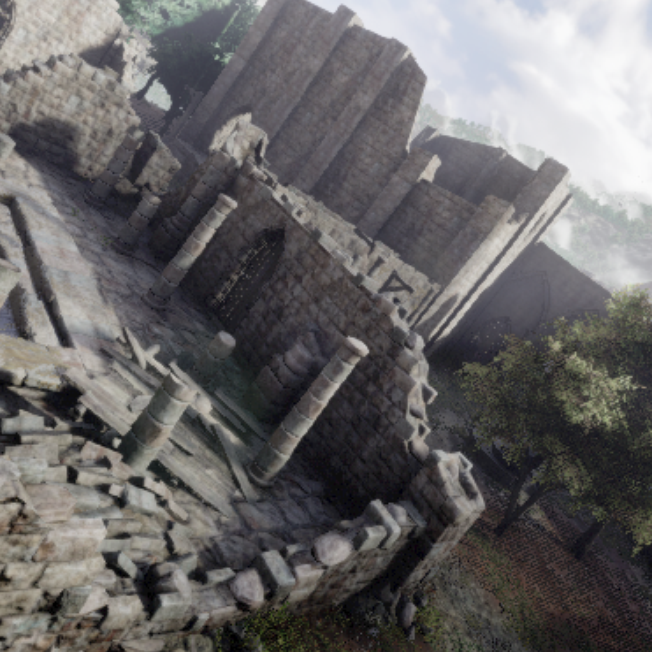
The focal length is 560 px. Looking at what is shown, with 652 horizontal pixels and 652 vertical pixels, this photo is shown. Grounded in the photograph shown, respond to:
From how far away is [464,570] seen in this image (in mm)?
16610

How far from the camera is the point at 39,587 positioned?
6.71 meters

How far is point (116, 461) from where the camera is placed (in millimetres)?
9937

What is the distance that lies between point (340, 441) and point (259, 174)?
34.0ft

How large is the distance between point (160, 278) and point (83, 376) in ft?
19.3

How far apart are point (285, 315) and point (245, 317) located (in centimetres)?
172

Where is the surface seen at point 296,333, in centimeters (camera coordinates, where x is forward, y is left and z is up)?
(1697, 82, -16)

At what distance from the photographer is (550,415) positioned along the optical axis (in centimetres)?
1935

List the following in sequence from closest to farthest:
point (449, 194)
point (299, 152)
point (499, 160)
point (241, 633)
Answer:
point (241, 633), point (449, 194), point (299, 152), point (499, 160)

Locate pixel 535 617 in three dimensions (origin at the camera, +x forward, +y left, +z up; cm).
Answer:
(1652, -624, -858)

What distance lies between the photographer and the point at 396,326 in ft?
48.1

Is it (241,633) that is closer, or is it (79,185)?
(241,633)

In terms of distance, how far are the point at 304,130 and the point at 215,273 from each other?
16.3 meters

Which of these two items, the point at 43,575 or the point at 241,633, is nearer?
the point at 43,575

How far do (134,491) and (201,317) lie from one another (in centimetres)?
1020

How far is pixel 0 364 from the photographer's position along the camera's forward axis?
1079cm

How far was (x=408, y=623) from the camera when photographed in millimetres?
12871

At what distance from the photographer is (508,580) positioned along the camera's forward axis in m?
17.6

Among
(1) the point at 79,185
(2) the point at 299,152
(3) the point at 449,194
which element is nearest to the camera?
(1) the point at 79,185

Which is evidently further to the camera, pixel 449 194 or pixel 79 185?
pixel 449 194

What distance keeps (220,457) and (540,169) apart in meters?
26.1

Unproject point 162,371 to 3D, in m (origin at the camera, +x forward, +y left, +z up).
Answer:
(13.97, 3.83, -1.04)

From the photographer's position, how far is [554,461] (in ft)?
55.7
